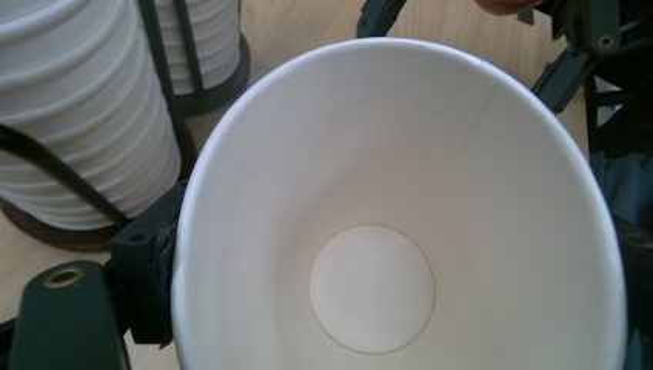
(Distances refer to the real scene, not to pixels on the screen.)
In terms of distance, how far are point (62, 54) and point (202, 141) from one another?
13.9cm

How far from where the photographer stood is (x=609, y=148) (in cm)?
35.1

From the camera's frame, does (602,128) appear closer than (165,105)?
No

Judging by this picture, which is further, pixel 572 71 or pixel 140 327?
pixel 572 71

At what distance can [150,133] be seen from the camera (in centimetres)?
15.7

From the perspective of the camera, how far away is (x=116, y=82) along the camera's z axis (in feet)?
0.395

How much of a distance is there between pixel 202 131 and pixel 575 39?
219 mm

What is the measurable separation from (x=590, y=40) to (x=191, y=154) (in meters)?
0.216

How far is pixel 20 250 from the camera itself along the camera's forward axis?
0.597 ft

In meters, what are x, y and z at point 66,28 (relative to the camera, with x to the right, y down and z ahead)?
(-0.074, -0.044, 0.094)

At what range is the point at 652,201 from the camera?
0.298m

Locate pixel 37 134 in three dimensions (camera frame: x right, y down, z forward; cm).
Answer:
(-9.6, -1.7, 11.0)

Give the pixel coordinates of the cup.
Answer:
(370, 232)

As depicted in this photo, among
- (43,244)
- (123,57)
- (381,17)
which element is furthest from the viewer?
(43,244)

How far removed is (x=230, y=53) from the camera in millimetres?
234

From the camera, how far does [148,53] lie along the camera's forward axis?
0.492 ft

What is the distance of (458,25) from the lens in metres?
0.363

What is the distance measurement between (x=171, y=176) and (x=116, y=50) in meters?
0.092
